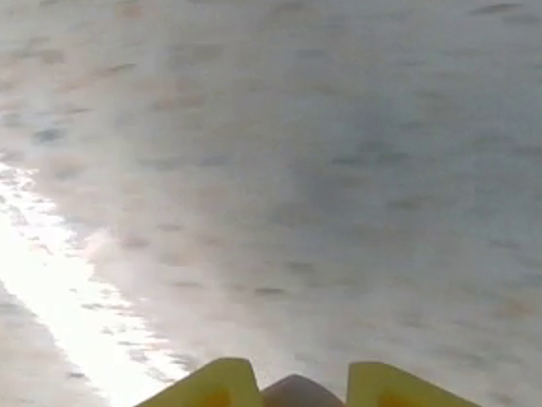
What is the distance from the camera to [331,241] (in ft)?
0.422

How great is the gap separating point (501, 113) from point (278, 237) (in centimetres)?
4.4

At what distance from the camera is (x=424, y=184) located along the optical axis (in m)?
0.126

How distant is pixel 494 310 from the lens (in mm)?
133

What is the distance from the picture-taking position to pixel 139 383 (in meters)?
0.136

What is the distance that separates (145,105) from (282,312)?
0.043 meters

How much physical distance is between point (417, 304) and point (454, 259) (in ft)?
0.035

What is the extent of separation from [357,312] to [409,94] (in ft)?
0.131

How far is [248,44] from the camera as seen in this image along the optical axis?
11.8 cm

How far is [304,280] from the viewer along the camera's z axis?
13.1 centimetres

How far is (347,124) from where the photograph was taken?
123 millimetres

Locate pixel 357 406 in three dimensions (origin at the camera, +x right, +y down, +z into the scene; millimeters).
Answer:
(9, 22, 81)

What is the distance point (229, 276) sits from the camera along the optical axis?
130mm

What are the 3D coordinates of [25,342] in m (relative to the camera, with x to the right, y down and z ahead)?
(-0.043, 0.024, 0.133)

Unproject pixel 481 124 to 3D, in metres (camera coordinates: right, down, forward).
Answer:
(0.036, -0.013, 0.123)

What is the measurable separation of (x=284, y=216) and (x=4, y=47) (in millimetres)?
54

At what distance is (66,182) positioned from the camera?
125 millimetres

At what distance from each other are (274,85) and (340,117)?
12mm
